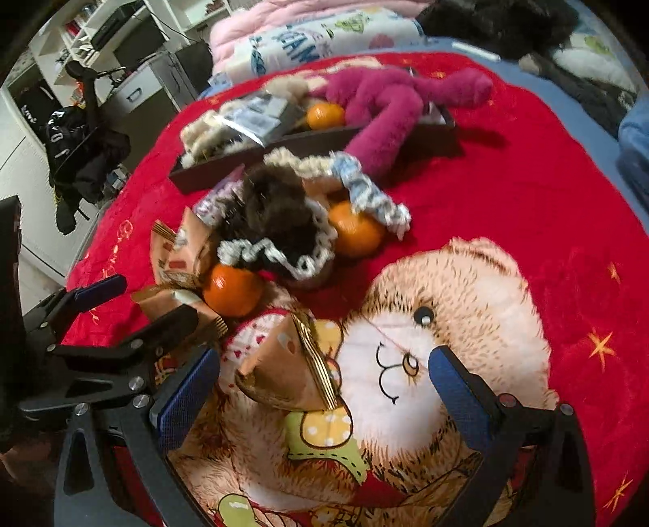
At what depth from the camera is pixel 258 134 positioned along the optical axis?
0.663 ft

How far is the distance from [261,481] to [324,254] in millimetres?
127

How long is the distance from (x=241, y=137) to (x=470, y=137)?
251mm

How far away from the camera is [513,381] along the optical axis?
0.092m

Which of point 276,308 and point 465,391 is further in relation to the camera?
point 276,308

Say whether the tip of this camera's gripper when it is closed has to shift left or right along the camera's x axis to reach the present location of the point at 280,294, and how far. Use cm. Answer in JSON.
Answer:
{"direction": "left", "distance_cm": 2.9}

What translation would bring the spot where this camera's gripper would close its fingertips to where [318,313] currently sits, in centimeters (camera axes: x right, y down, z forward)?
(-0.5, -1.3, 2.0)

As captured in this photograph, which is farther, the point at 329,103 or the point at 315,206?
the point at 329,103

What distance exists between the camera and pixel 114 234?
0.963 ft

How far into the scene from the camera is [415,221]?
0.549ft

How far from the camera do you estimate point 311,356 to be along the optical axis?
12.9cm

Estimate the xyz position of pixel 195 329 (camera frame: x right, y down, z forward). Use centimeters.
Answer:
(-8.1, 3.4, 14.1)

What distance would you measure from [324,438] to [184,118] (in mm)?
726

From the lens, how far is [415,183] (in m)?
0.186

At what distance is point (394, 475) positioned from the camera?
8.7 centimetres

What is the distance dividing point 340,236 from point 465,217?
0.095 meters

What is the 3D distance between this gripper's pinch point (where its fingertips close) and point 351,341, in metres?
0.014

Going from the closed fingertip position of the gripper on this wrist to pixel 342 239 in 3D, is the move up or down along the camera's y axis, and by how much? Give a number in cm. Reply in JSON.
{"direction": "up", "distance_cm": 5.8}

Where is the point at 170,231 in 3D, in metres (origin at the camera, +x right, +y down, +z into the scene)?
(-0.118, -0.034, 0.164)

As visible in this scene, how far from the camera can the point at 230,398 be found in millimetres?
127

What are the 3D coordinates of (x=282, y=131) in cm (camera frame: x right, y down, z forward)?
(-3.9, -13.8, 21.0)

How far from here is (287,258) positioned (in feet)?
0.348

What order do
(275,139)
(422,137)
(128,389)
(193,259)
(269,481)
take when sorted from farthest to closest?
(275,139) > (422,137) > (193,259) > (269,481) > (128,389)

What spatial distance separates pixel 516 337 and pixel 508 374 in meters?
0.022

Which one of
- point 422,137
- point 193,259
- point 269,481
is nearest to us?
point 269,481

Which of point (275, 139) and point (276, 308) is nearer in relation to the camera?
point (276, 308)

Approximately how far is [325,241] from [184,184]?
23.4cm
